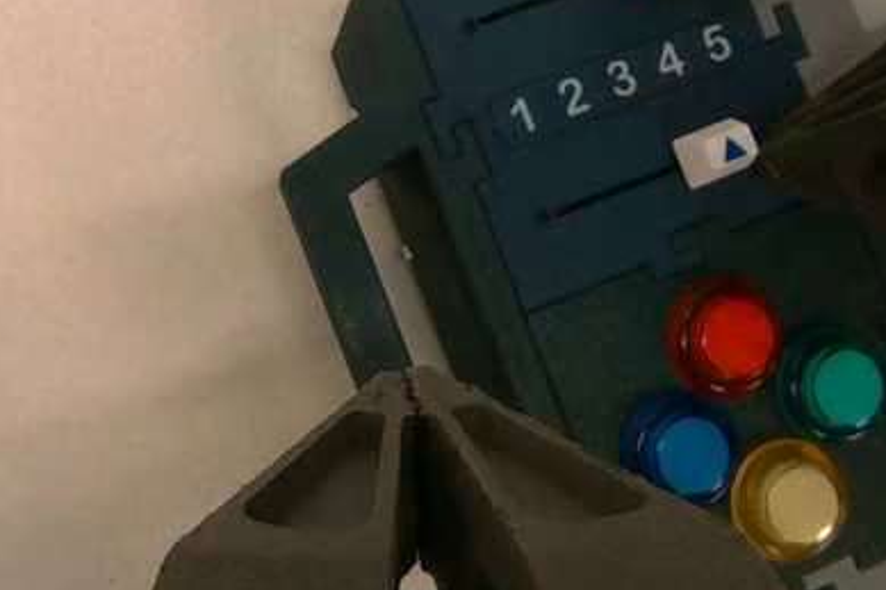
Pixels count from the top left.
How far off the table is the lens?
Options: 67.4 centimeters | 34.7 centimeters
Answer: 34.7 centimeters
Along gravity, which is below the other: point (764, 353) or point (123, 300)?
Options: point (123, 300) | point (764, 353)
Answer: point (123, 300)
